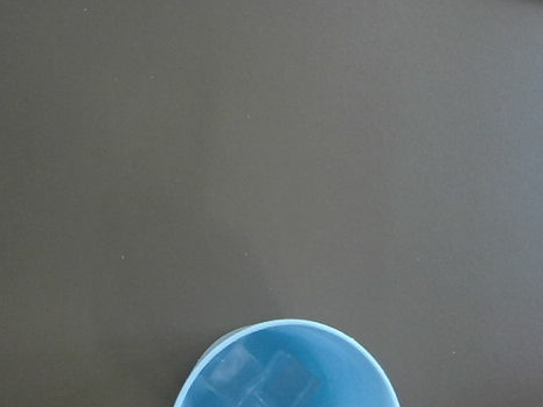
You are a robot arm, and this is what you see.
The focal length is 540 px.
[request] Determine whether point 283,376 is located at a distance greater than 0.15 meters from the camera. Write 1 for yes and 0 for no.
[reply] 1
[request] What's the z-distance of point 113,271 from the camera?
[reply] 0.250 meters
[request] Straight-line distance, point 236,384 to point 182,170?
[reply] 0.102 meters
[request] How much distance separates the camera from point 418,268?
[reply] 0.278 meters
